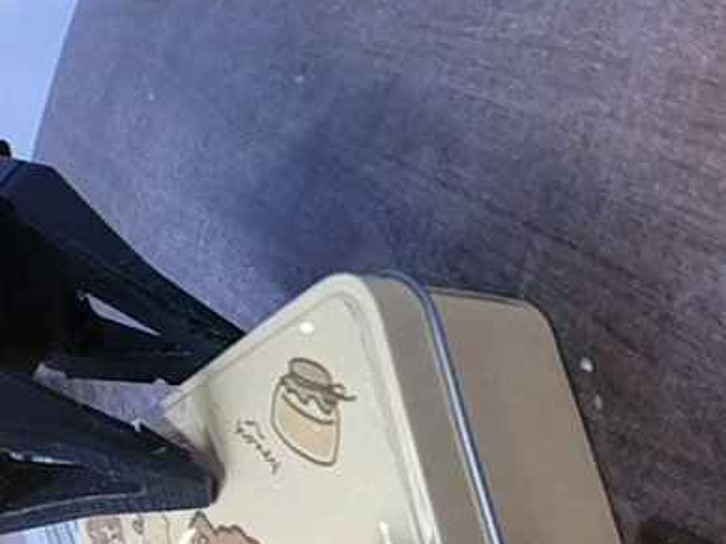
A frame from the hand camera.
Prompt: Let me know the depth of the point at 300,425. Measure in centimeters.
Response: 11.5 centimeters

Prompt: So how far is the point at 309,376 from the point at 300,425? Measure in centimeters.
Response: 1.0 centimeters

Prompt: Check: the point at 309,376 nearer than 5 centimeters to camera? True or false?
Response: false

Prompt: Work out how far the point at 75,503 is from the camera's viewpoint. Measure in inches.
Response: 5.5 inches

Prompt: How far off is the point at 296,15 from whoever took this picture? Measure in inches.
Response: 9.2 inches

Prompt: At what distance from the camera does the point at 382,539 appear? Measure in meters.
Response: 0.095 meters

